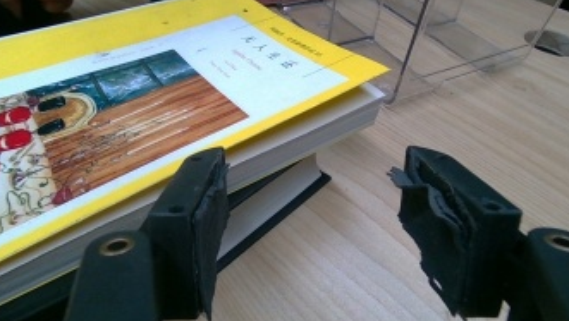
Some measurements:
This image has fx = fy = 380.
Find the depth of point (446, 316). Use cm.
About 16.1 cm.
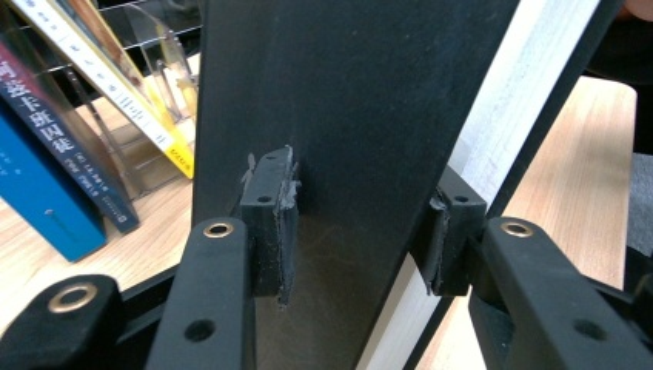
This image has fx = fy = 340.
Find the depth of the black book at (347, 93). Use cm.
About 8.5 cm.
